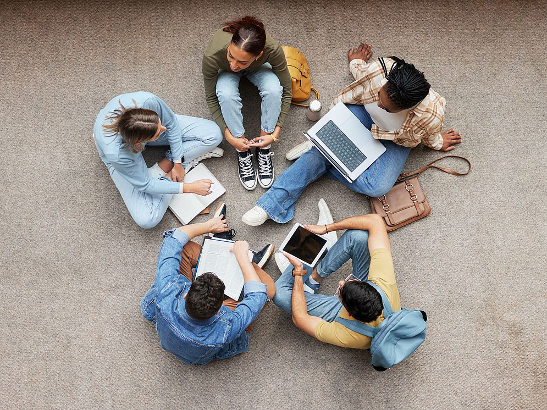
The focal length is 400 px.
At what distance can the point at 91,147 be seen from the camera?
8.15 feet

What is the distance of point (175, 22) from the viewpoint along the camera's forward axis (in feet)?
8.34

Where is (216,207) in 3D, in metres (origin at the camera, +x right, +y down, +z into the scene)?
(-0.35, 0.02, 2.47)

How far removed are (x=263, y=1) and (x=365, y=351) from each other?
2.23m

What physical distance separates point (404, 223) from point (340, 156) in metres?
0.57

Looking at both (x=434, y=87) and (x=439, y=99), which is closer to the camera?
(x=439, y=99)

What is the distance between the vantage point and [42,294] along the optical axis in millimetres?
2372

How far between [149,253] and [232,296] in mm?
595

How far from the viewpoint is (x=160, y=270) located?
1.90 metres

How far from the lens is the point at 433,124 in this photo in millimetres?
2040

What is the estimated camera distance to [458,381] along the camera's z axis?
92.2 inches

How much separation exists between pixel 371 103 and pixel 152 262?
60.7 inches

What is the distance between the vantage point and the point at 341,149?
2242mm

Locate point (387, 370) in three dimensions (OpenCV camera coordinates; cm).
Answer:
(67, 96, 236)

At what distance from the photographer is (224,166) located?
8.17 feet

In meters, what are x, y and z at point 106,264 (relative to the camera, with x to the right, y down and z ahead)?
(-0.99, 0.35, 2.40)

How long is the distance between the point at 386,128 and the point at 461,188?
69 centimetres

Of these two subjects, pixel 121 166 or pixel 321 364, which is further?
pixel 321 364

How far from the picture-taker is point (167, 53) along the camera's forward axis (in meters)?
2.53

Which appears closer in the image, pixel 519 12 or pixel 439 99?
pixel 439 99

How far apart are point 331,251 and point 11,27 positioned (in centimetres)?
240
